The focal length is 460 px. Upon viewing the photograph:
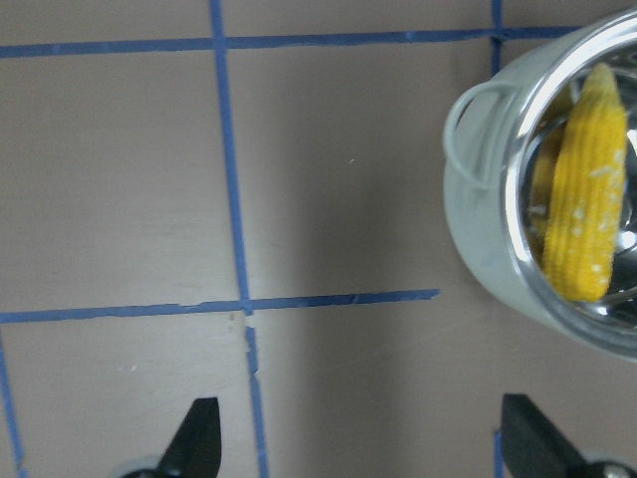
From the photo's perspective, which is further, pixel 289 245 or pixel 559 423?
pixel 559 423

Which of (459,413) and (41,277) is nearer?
(41,277)

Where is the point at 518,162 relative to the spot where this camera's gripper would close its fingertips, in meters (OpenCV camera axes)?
(0.112, -0.107, 0.132)

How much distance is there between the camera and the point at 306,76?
403 mm

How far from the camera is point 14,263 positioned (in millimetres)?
418

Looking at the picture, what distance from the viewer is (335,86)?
0.405 m

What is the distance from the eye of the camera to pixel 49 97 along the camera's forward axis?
1.302 feet

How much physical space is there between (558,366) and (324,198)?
0.929 feet

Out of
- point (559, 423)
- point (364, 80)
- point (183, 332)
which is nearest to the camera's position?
point (364, 80)

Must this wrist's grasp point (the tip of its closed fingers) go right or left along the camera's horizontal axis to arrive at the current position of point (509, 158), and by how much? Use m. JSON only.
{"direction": "right", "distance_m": 0.106}

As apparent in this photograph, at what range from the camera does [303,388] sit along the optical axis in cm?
44.6

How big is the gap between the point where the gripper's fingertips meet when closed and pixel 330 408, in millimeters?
309

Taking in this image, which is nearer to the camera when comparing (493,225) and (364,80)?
(493,225)

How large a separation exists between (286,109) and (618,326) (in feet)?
1.013

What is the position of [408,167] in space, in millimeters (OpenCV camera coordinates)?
(79, -66, 418)

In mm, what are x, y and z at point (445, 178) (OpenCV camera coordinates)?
(104, -52, 388)

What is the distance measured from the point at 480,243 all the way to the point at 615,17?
16.6 cm

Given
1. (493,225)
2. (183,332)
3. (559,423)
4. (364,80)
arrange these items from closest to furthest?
(493,225) → (364,80) → (183,332) → (559,423)

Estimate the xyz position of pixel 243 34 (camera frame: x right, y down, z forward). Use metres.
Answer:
(-0.067, -0.177, 0.397)

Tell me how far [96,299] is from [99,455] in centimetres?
15.8

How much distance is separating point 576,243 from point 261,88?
0.928ft

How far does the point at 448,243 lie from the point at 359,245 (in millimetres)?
83

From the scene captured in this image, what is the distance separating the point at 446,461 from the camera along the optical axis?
46.4cm

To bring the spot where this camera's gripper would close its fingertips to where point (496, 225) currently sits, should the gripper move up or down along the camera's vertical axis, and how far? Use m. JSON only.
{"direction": "up", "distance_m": 0.068}

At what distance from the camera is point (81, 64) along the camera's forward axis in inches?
15.51

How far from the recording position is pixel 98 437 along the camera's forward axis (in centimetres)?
44.7

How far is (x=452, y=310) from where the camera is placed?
0.439 metres
